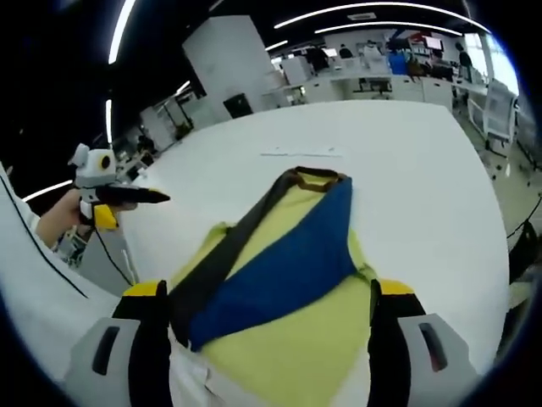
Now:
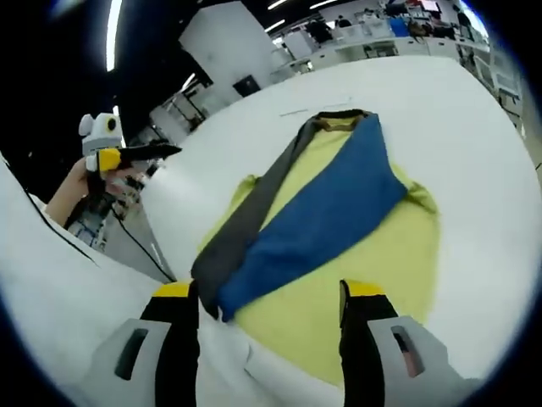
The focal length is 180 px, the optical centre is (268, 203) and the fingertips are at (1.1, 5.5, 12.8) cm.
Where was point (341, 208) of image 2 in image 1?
[297, 274]
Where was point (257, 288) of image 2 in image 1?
[221, 328]
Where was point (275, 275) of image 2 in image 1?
[236, 320]
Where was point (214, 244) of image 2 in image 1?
[185, 283]
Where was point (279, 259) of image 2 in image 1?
[239, 308]
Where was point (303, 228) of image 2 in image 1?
[262, 286]
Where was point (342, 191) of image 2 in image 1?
[300, 258]
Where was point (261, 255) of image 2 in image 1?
[225, 302]
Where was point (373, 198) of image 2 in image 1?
[325, 271]
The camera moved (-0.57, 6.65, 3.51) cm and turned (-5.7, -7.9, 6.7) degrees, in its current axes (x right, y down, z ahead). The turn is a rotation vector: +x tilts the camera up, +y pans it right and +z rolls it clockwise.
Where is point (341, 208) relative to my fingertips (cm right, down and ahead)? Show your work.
Match in image 1: (297, 274)
Lens distortion: too large to triangulate
Depth by eye ~ 21.4 cm
Right of the camera ~ 9.3 cm
Down from the camera ~ 0.5 cm
Offset = (right, down, depth) - fingertips = (9.3, 0.5, 21.4) - (1.1, 5.5, 12.8) = (8.2, -5.0, 8.6) cm
Would the fingertips close on that exact spot? no
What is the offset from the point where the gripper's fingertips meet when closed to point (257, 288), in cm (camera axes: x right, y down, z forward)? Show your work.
Match in image 1: (221, 328)
Lens distortion: too large to triangulate
Depth by eye ~ 20.7 cm
Right of the camera ~ -1.3 cm
Down from the camera ~ 10.6 cm
Offset = (right, down, depth) - fingertips = (-1.3, 10.6, 20.7) - (1.1, 5.5, 12.8) = (-2.4, 5.1, 7.9) cm
Would the fingertips close on that exact spot? no
